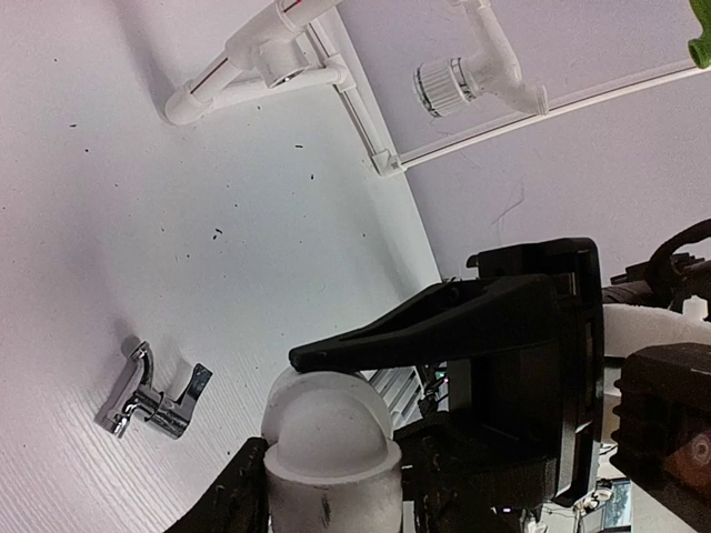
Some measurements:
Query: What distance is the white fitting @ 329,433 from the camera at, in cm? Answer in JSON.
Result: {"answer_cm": 8.2}
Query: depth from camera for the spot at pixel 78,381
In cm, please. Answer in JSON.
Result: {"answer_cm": 22.1}
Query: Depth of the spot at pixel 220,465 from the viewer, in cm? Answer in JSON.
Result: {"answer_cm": 29.7}
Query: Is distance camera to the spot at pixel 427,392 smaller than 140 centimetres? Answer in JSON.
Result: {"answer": true}
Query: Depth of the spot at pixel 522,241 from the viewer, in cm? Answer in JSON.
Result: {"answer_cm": 72.0}
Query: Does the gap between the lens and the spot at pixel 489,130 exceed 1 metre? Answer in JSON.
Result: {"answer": false}
